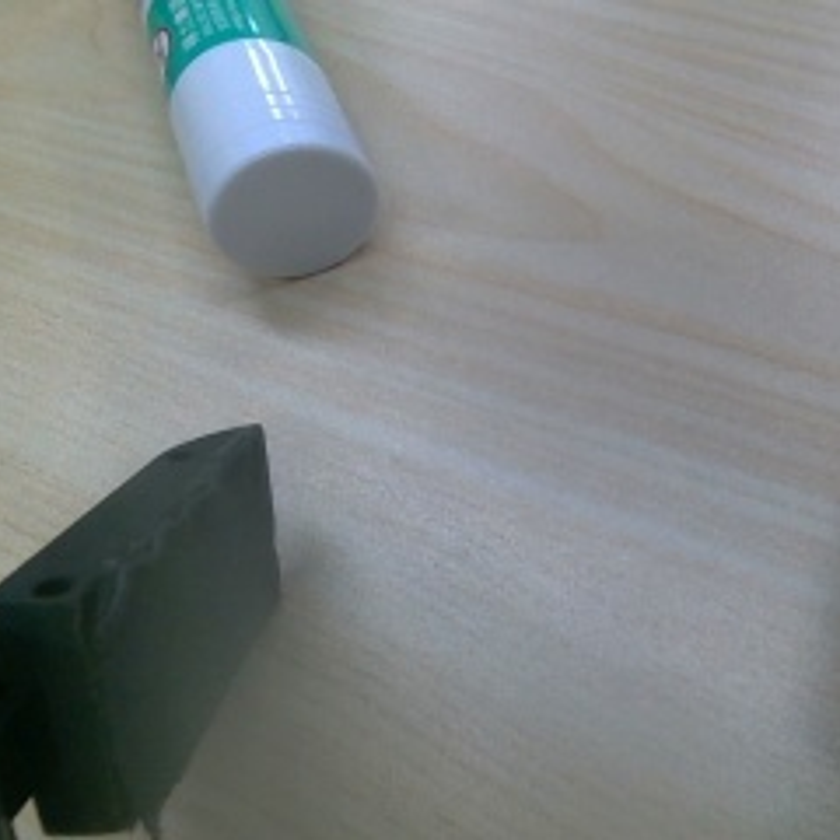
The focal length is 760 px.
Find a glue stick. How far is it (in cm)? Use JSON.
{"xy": [267, 141], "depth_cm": 10.6}
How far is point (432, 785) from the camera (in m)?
0.091
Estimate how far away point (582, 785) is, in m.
0.091
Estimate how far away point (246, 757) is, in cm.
9.2
